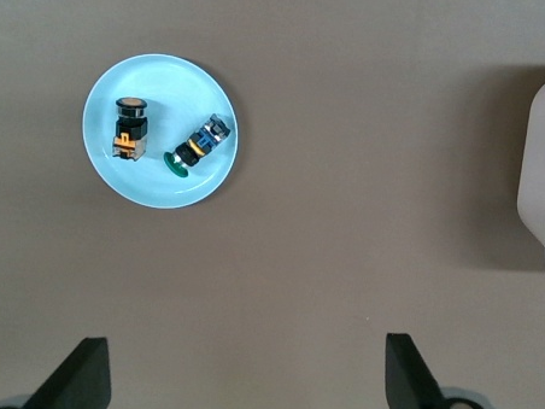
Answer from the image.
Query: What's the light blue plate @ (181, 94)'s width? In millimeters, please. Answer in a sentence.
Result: The light blue plate @ (181, 94) measures 184 mm across.
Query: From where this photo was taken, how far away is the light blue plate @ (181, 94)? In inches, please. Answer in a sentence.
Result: The light blue plate @ (181, 94) is at a depth of 21.7 in.
